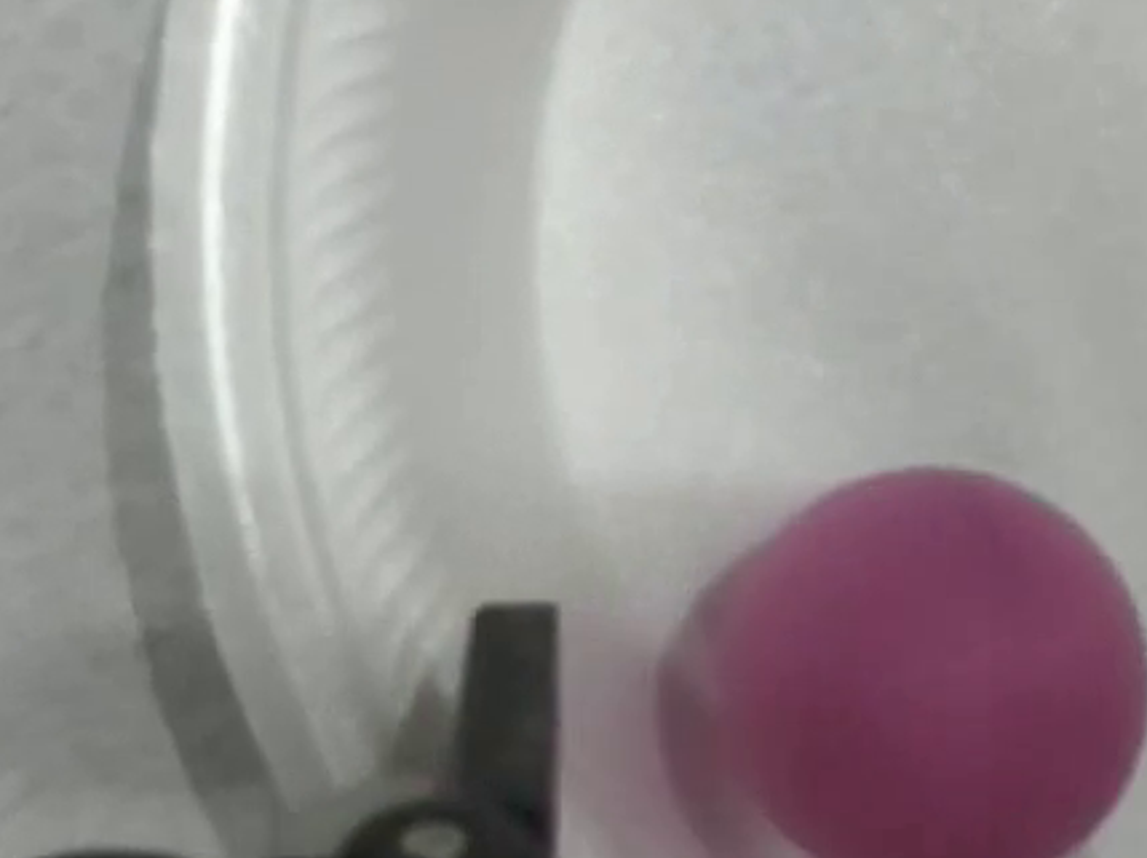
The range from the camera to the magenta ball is 16.3 cm.
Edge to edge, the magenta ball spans 3.8 cm.
